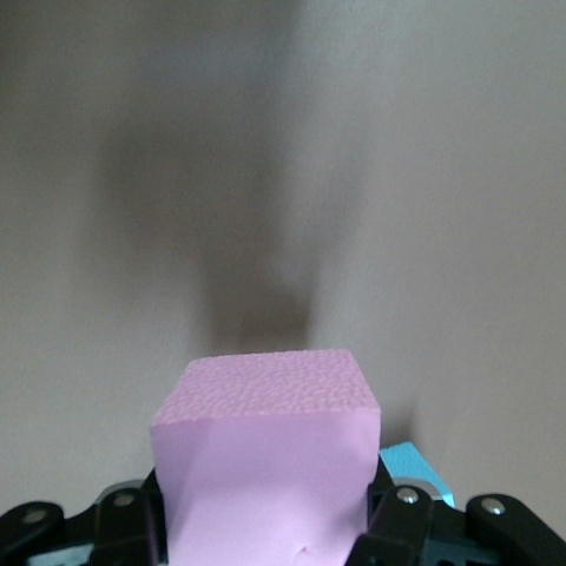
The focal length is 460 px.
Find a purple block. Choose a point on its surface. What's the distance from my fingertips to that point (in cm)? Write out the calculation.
Where the fingertips would meet: pixel (274, 451), depth ≈ 16.4 cm
Purple block: pixel (267, 439), depth ≈ 11.5 cm
Ahead = object depth - fingertip depth = 11.5 - 16.4 = -4.9 cm
Right of the fingertips ≈ 0.1 cm
Down from the fingertips ≈ -2.1 cm
Straight-line distance = √(ahead² + right² + down²) = √((-4.9)² + 0.1² + (-2.1)²) = 5.3 cm
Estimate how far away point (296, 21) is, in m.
0.246
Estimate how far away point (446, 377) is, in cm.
27.9
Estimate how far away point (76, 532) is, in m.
0.107
